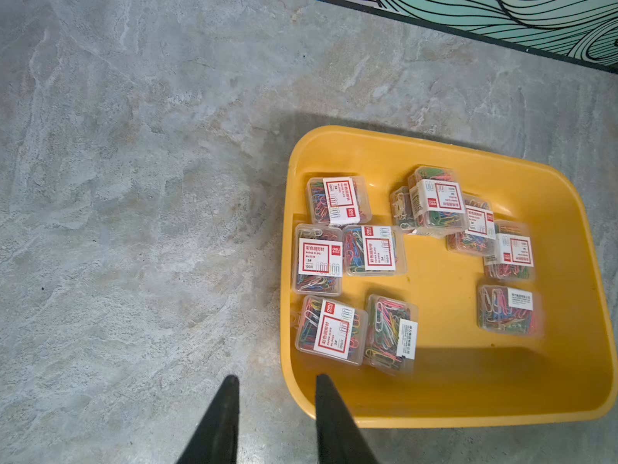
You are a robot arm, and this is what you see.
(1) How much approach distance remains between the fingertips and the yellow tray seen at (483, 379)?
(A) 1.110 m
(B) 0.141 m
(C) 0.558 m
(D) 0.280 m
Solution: (B)
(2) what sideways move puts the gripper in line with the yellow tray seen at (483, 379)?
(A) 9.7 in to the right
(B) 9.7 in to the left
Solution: (A)
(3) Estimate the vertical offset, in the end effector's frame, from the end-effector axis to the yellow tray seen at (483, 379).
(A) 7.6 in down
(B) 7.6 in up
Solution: (A)
